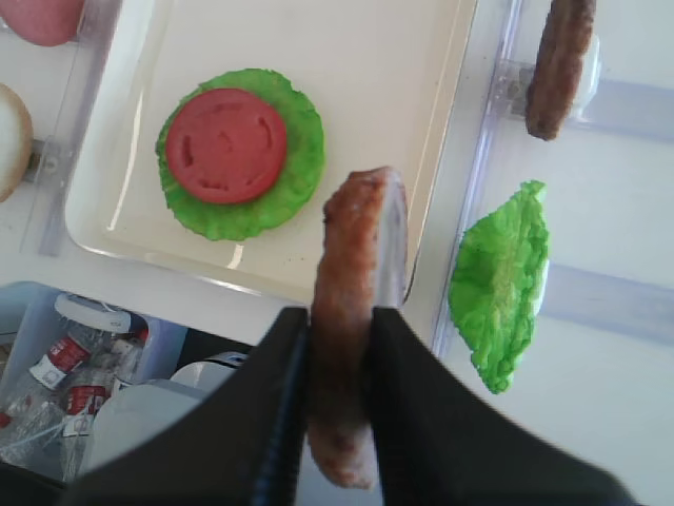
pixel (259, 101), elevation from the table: 3 centimeters.
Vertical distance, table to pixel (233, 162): 3 centimeters.
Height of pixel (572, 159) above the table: 0 centimeters.
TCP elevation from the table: 23 centimeters.
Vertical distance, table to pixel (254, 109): 3 centimeters.
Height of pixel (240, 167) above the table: 3 centimeters.
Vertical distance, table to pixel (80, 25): 2 centimeters.
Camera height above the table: 35 centimeters.
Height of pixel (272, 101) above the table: 2 centimeters.
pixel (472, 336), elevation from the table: 3 centimeters.
